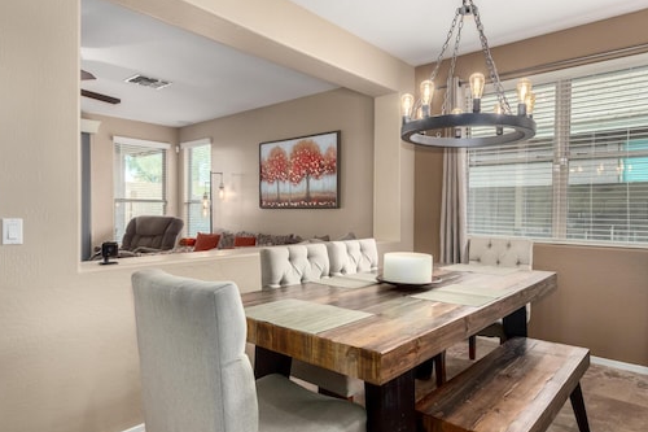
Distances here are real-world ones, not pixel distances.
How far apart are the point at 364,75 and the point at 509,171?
155cm

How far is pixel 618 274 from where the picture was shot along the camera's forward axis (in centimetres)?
301

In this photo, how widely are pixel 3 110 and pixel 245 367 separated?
1.59 m

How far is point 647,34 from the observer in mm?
2837

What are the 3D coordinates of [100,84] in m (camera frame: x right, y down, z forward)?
(-2.49, -1.47, 4.92)

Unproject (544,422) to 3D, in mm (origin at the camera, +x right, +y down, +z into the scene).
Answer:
(840, 782, 1538)

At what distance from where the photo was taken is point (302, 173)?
5228mm

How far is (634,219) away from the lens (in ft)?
9.79

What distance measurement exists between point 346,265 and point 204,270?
881 mm

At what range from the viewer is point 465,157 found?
3.81 meters

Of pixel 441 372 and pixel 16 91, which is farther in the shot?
pixel 441 372

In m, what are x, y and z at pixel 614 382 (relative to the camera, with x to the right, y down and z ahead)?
(2.03, 1.16, 2.78)

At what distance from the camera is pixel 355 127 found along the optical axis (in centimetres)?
462

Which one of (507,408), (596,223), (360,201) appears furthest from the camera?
(360,201)

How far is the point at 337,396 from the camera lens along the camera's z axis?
83.8 inches

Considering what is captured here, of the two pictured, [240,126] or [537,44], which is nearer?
[537,44]

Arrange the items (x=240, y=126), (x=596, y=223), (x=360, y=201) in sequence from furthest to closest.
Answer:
(x=240, y=126) > (x=360, y=201) > (x=596, y=223)

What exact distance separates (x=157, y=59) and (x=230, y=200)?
2.67m

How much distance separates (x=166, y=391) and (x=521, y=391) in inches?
54.2

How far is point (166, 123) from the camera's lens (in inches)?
277

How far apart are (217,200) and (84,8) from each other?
3.79 m

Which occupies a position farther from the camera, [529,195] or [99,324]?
[529,195]

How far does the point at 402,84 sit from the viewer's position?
4061 millimetres
